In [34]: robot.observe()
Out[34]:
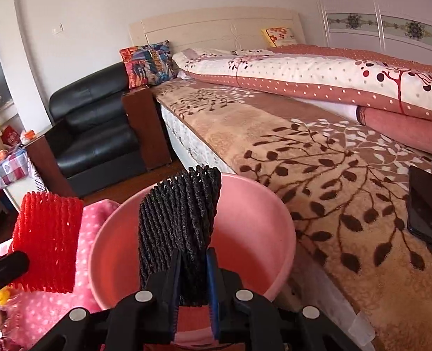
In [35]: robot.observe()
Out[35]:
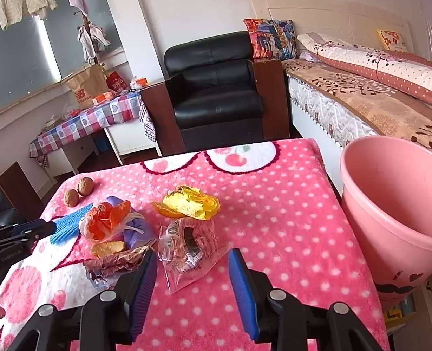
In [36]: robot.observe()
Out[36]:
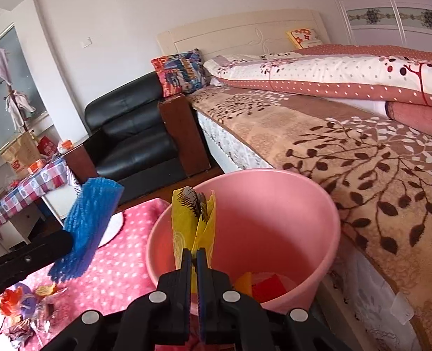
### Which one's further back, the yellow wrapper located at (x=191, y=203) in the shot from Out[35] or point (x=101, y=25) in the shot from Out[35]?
point (x=101, y=25) in the shot from Out[35]

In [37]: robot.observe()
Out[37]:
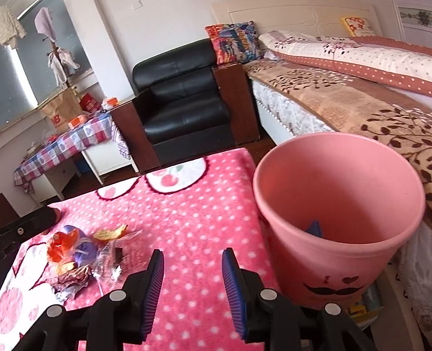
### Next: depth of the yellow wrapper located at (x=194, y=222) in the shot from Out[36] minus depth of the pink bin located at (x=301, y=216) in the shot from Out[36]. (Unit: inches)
-5.2 inches

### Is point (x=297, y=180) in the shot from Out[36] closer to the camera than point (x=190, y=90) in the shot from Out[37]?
yes

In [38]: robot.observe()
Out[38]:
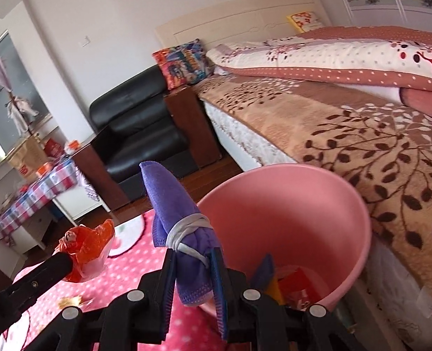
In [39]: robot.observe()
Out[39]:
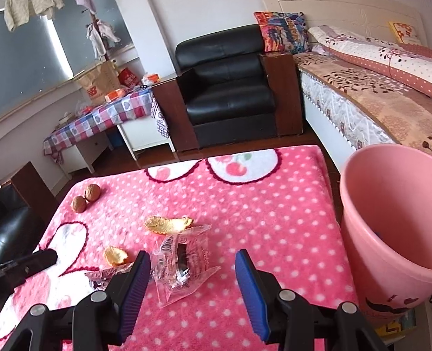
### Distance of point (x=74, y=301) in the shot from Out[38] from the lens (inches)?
9.9 inches

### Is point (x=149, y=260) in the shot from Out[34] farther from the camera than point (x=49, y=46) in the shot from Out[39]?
no

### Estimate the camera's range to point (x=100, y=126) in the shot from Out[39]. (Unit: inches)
59.1 inches

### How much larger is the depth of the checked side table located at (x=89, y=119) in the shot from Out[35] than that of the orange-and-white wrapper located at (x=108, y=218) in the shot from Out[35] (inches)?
46.3 inches

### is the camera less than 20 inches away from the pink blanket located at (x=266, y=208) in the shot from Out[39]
yes

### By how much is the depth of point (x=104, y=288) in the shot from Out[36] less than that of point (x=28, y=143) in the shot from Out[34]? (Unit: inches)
29.8 inches

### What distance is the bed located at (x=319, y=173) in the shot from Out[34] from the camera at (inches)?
11.2 inches

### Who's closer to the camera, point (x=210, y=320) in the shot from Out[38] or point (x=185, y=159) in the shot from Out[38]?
point (x=210, y=320) in the shot from Out[38]

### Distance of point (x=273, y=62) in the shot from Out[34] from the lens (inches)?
23.0 inches

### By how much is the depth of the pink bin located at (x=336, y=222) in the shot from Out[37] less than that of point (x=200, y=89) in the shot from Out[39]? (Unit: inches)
47.4 inches

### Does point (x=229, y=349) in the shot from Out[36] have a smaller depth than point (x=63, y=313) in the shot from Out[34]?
no

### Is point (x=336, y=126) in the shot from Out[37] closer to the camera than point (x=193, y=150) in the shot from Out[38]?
yes

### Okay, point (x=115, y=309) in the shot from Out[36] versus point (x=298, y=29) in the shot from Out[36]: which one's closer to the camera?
point (x=115, y=309) in the shot from Out[36]

